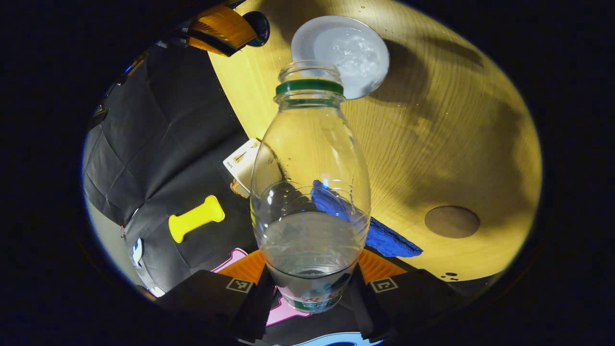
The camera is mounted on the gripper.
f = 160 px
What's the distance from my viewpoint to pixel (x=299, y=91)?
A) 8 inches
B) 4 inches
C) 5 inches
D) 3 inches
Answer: D
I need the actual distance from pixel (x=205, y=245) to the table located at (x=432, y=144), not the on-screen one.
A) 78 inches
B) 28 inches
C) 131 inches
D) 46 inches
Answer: B
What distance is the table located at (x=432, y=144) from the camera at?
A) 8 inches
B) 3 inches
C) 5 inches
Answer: C
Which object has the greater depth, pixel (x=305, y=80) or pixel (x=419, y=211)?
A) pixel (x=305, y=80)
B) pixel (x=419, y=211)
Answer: B
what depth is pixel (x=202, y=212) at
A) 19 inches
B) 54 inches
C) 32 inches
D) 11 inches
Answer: A
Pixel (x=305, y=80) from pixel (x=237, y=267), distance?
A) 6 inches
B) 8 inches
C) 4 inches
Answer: A
